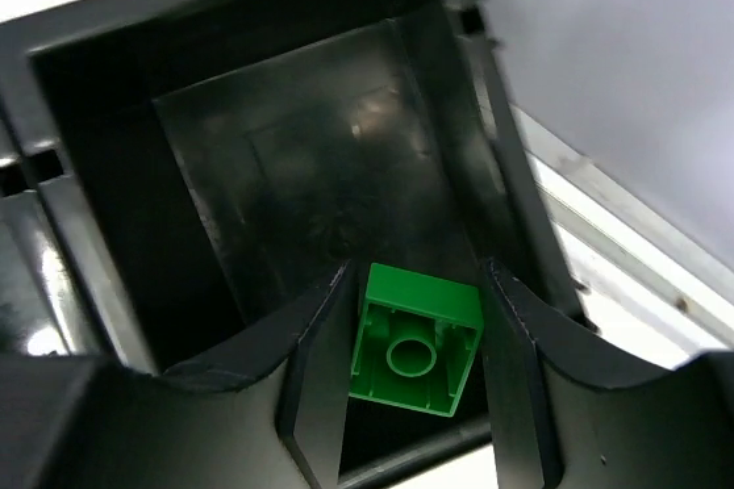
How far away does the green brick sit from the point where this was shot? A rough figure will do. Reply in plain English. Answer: Seen from the camera, the green brick lies at a depth of 132 mm.
